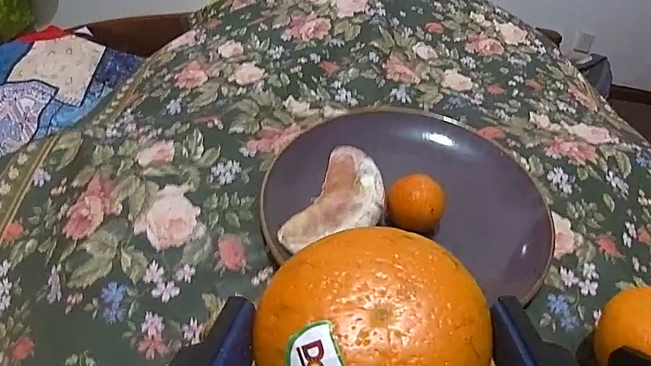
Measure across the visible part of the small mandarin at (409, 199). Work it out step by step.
True size ≈ 3.8 cm
Opposite edges: (387, 192), (444, 211)
Size in the image = √((444 - 387)² + (211 - 192)²) = 60 px
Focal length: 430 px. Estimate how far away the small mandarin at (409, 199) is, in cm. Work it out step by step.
Distance from the camera = focal length · true size / size in the image = 430 · 3.8 / 60 = 27.2 cm
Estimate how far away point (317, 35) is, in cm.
54.7
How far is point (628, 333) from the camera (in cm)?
17.7
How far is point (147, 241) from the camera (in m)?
0.240
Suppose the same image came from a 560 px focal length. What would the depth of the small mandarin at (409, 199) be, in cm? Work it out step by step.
Distance from the camera = focal length · true size / size in the image = 560 · 3.8 / 60 = 35.5 cm
